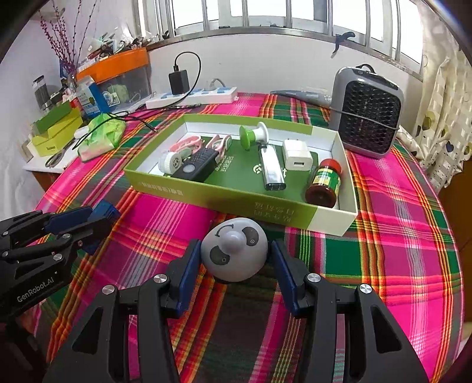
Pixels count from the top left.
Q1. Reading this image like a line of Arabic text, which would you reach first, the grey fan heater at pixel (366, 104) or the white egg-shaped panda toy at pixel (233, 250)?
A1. the grey fan heater

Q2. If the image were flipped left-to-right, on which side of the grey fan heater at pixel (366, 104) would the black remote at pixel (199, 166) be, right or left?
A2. right

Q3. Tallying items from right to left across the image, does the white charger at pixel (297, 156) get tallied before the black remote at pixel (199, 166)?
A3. yes

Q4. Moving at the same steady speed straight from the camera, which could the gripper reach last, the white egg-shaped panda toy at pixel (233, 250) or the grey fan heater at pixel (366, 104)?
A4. the grey fan heater

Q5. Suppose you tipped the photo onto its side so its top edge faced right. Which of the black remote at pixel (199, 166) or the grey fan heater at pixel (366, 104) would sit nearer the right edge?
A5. the grey fan heater

